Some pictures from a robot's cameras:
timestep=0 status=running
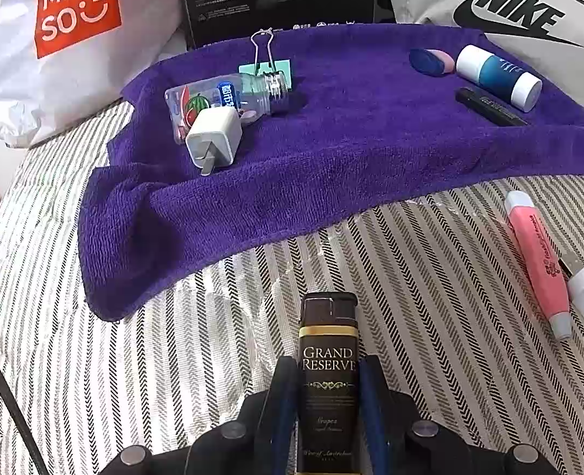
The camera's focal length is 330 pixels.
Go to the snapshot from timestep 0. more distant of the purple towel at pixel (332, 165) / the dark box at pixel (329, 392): The purple towel
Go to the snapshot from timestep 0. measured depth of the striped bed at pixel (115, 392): 12.3 centimeters
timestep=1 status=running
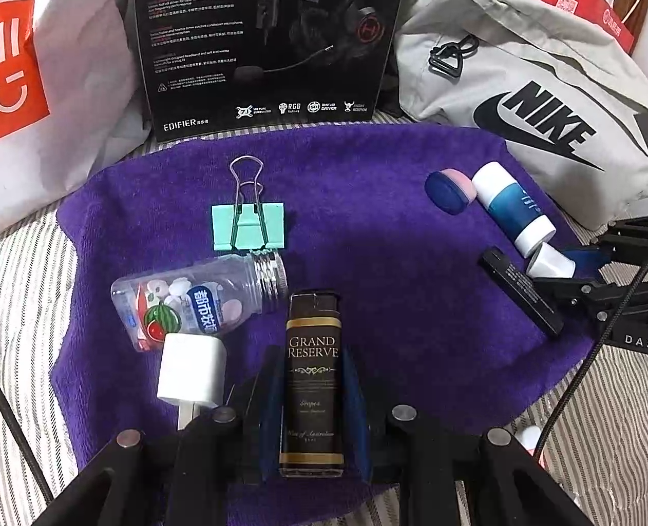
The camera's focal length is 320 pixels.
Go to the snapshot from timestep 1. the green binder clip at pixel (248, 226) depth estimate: 17.5 centimeters
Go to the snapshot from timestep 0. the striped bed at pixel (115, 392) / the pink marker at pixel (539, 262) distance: 20.8 centimeters
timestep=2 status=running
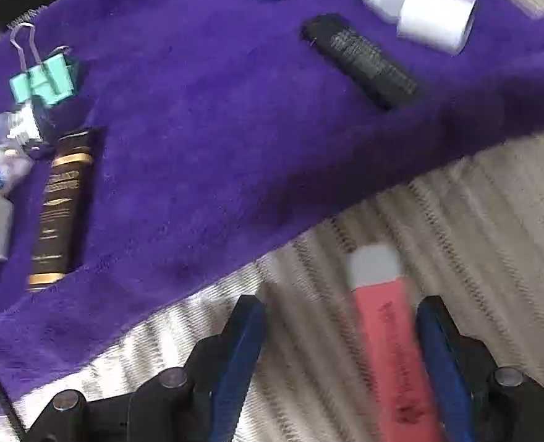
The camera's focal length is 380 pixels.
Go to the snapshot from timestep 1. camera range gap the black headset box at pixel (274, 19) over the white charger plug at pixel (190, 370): 7.2 centimeters
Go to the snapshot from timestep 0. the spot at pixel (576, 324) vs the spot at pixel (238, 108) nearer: The spot at pixel (576, 324)
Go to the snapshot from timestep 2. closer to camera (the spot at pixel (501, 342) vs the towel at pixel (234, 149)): The spot at pixel (501, 342)
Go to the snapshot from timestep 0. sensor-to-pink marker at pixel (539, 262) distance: 12.8 centimeters
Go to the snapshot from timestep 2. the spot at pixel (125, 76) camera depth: 18.8 centimeters
